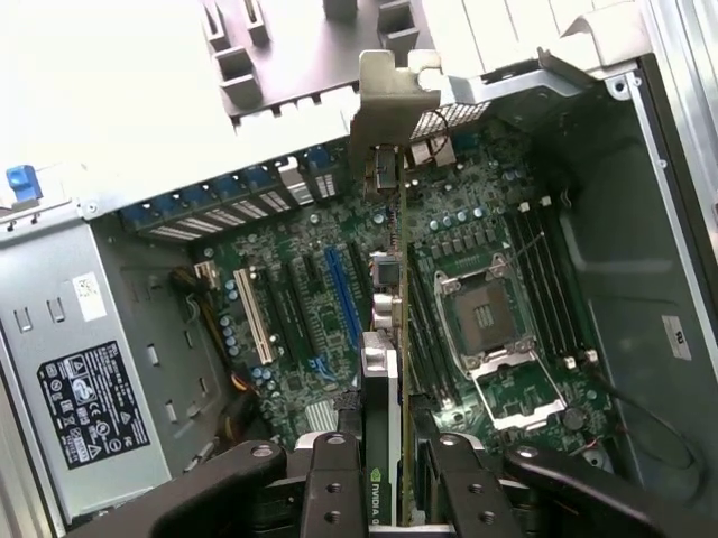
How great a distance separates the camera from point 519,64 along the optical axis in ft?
0.883

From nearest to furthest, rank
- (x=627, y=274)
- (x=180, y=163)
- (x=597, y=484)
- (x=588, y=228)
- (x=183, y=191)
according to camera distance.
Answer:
(x=597, y=484), (x=180, y=163), (x=183, y=191), (x=627, y=274), (x=588, y=228)

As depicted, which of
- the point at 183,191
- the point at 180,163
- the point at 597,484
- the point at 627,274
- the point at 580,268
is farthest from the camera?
the point at 580,268

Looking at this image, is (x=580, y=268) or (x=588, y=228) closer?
(x=588, y=228)

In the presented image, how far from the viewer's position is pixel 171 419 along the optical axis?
280mm

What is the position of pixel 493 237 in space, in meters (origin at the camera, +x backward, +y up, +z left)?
(-0.399, 0.034, -0.122)

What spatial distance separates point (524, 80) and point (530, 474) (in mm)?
247

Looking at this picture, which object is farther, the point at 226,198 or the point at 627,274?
the point at 627,274

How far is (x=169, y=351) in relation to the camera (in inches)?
12.14

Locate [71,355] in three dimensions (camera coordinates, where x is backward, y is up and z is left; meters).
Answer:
(-0.256, -0.048, 0.168)

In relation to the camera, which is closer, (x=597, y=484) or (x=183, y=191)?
(x=597, y=484)

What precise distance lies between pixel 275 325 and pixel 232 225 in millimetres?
97

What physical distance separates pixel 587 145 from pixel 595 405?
0.237 meters

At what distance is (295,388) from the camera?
40.2 cm

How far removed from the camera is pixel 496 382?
40.4cm

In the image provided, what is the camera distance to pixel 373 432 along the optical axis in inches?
5.27

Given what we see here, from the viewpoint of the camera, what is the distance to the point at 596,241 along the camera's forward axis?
1.191ft

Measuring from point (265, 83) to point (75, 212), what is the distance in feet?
0.768

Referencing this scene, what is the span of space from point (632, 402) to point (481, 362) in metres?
0.120

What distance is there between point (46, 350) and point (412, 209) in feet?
0.966

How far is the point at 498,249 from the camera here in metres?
0.404

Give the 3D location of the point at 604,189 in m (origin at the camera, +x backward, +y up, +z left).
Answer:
(-0.325, 0.063, -0.183)

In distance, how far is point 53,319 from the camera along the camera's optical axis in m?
0.256
